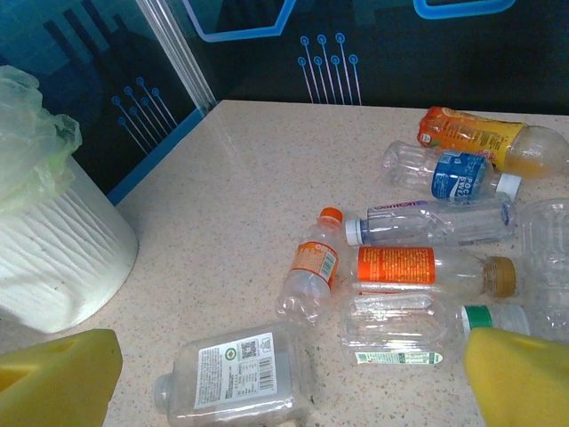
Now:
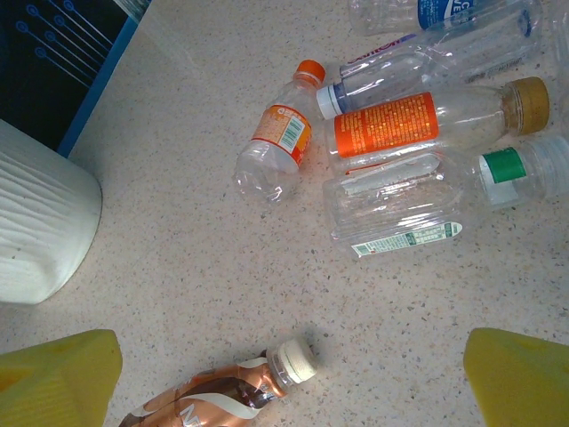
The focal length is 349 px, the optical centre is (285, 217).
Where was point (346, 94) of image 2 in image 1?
[368, 230]
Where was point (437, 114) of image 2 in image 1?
[436, 265]
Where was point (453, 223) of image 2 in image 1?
[436, 354]
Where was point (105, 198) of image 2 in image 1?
[140, 254]
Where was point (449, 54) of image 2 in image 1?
[449, 223]
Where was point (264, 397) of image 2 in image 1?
out of view
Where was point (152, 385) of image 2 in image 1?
out of view
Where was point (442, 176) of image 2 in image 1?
[432, 313]
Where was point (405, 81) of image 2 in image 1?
[415, 231]
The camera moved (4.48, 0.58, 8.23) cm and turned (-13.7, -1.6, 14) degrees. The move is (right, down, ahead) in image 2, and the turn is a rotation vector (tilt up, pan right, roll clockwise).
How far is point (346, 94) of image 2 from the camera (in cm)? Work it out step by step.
Match in image 1: (368, 230)
Lens distortion: small
Without the rotation = (368, 230) rotated by (13.7, 1.6, -14) degrees = (371, 124)
Parallax in y = 124 − 94 = 30 px
Pixels from centre = 124 − 217 = -93 px
Depth = (focal length × move down − pixels from centre × move ahead) / parallax = (349 × 0.58 − (-93) × 8.23) / 30 = (202.42 − (-765.39)) / 30 = 967.81 / 30 = 32.3 cm
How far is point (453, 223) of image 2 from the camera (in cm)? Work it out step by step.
Match in image 1: (436, 354)
Lens distortion: small
Without the rotation = (436, 354) rotated by (13.7, 1.6, -14) degrees = (458, 227)
Parallax in x = 458 − 453 = 5 px, too small to triangulate
Estimated depth ≈ 23.6 cm
